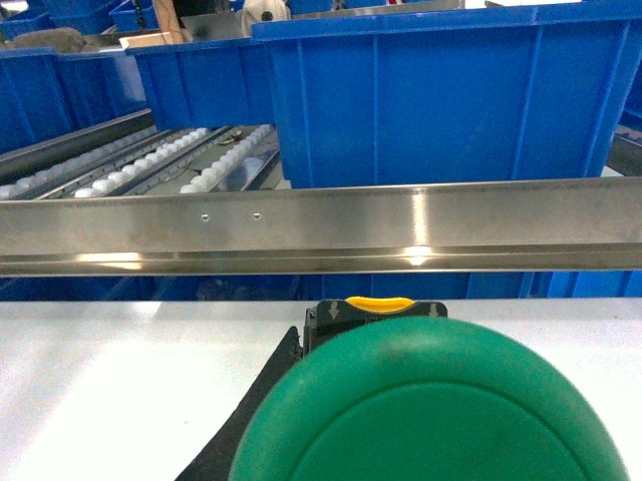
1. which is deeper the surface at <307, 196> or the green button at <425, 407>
the surface at <307, 196>
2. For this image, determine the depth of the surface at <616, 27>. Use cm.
about 32.9 centimetres
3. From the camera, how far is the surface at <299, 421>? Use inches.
about 2.9 inches
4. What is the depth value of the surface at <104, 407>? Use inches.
about 16.8 inches
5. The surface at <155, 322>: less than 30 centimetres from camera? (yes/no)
no
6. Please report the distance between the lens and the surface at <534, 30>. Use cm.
about 33.2 centimetres
